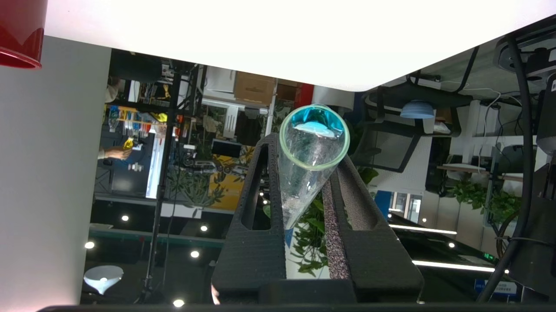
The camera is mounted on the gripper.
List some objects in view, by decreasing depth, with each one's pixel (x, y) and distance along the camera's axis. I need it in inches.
cardboard box: [284, 92], 131.8 in
white pendant lamp: [101, 278], 103.0 in
cardboard box: [248, 87], 96.9 in
black chair: [387, 145], 87.5 in
cardboard box: [441, 115], 84.6 in
blue bowl: [416, 109], 71.4 in

